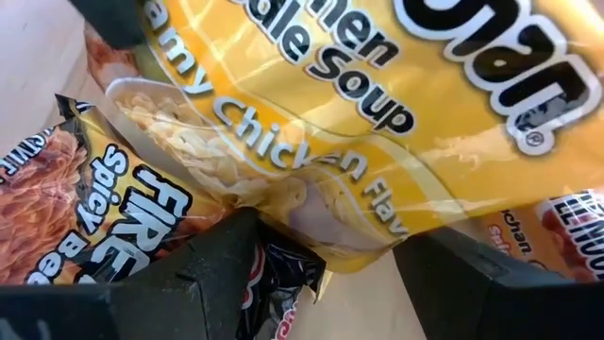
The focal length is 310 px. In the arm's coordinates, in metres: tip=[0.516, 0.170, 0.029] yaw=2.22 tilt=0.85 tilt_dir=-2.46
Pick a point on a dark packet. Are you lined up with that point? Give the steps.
Dark packet: pixel (282, 274)
Where the gripper would land, going straight down: (329, 221)
Offset right in the image ≈ -0.016 m
Offset up in the image ≈ -0.018 m
Image right, in the arm's axes = (cos(yaw), sin(yaw)) = (cos(2.22), sin(2.22)) = (-0.605, 0.797)
Image up, in the arm's axes = (-sin(yaw), cos(yaw)) = (-0.797, -0.605)
Move = offset right × image right + offset up × image up = -0.016 × (-0.605, 0.797) + (-0.018) × (-0.797, -0.605) = (0.024, -0.002) m
New position = tip + move = (0.516, 0.170) + (0.024, -0.002) = (0.540, 0.168) m
Length of the move = √(0.024² + (-0.002)²) = 0.024 m
Lined up (within 0.02 m)? 0.024 ≥ 0.02, so no
